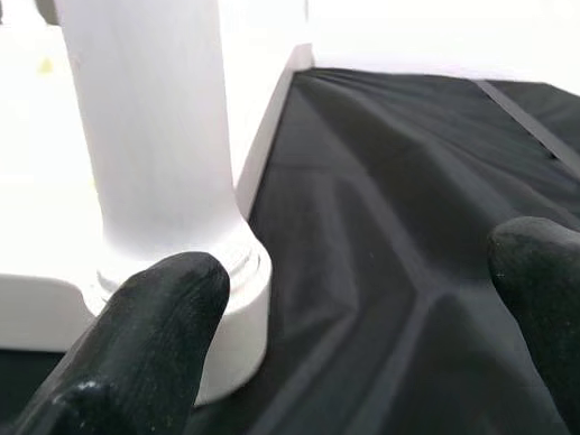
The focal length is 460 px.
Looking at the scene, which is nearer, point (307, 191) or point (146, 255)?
point (146, 255)

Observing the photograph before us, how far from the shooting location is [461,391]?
134mm

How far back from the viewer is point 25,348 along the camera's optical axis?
0.14 metres

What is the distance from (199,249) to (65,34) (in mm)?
56

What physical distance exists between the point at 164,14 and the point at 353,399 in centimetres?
11.0

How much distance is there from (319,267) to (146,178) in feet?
0.35

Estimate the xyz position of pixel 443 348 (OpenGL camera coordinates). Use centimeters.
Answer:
(5.3, -4.5, -15.3)

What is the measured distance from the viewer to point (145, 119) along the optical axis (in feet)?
0.33

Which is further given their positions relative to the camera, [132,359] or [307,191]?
[307,191]

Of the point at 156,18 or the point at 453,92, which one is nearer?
the point at 156,18

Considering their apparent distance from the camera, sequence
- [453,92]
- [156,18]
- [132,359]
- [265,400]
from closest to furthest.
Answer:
1. [132,359]
2. [156,18]
3. [265,400]
4. [453,92]

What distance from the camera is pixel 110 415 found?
5.9cm

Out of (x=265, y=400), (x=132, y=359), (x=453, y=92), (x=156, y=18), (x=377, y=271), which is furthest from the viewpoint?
(x=453, y=92)

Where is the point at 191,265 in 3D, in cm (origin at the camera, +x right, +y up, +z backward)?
(-1.9, -0.9, -8.9)

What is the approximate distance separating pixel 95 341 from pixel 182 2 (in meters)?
0.07

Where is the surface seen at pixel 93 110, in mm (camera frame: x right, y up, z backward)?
(-43, 23, -101)

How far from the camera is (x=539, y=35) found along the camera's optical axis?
1.579ft

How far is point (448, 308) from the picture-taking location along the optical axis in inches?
6.83

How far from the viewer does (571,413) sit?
6.9 centimetres

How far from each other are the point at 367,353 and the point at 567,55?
0.49 m

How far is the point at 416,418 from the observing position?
4.92 inches

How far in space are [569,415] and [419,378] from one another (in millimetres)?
72

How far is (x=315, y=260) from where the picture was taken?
0.662ft
